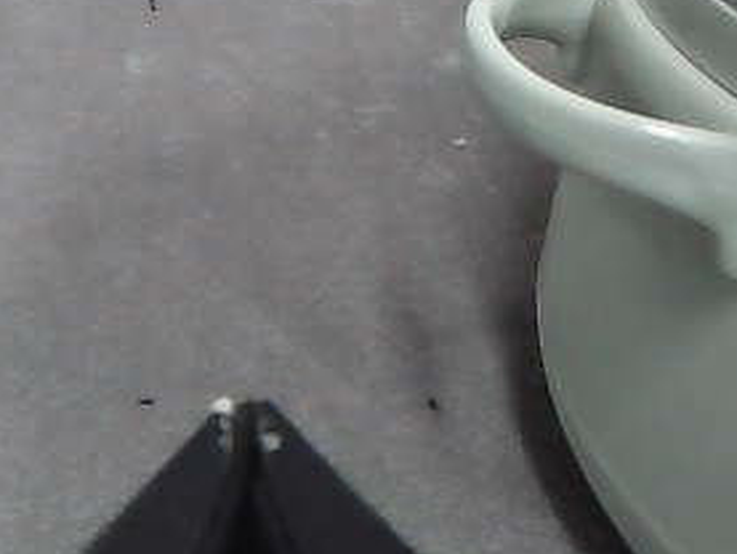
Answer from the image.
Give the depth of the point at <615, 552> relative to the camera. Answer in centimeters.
The point at <615, 552> sits about 28.1 centimeters away.

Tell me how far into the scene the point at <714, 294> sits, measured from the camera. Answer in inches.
Looks like 8.6 inches.

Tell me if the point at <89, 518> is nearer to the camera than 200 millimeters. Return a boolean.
false

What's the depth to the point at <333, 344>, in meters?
0.331 meters from the camera.

